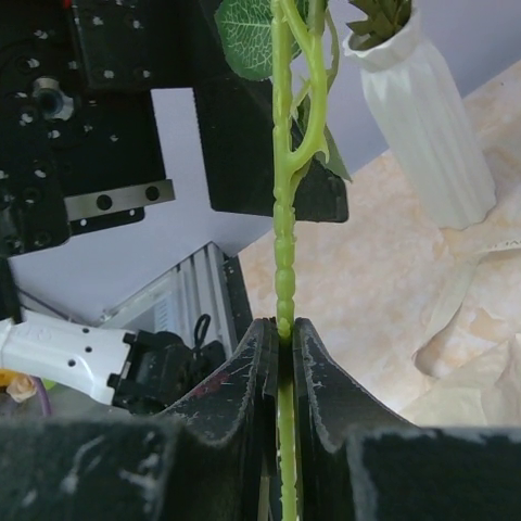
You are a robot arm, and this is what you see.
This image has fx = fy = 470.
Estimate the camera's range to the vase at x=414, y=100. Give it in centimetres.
40.7
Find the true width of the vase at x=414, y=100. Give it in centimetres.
7.6
